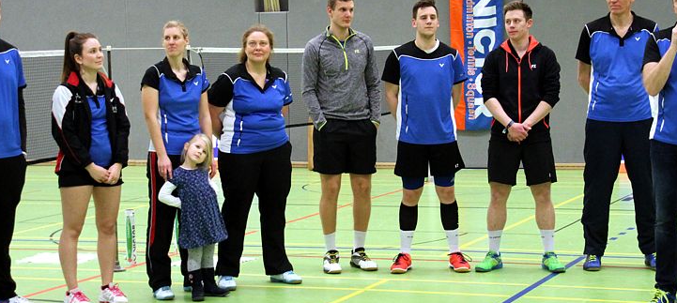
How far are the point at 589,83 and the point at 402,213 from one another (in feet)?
5.51

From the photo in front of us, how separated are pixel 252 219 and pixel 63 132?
192 inches

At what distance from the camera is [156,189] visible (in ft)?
20.7

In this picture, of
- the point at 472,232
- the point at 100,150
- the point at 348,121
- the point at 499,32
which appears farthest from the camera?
the point at 499,32

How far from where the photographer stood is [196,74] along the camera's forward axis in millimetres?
6399

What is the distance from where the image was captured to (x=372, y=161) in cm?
727

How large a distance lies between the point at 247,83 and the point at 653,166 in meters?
2.66

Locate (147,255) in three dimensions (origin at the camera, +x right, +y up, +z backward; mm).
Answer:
(-1246, -681, -6478)

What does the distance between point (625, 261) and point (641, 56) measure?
5.38 feet

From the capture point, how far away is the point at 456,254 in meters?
7.25

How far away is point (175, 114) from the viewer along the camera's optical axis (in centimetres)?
628

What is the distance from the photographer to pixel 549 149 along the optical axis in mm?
7151

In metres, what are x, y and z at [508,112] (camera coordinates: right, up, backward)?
(1.22, 0.28, -7.10)

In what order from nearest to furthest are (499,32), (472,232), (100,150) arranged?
(100,150) → (472,232) → (499,32)

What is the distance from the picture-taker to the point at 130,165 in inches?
726

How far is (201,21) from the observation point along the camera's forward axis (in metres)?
17.8

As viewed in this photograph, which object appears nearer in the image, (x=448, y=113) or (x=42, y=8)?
(x=448, y=113)

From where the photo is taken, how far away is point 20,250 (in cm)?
874

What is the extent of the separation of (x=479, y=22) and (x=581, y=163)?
2807 mm

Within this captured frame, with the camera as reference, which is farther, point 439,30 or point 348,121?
point 439,30

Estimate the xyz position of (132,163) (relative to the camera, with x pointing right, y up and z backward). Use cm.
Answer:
(-385, -23, -1854)

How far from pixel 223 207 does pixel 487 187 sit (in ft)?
24.7

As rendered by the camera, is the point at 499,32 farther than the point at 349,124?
Yes
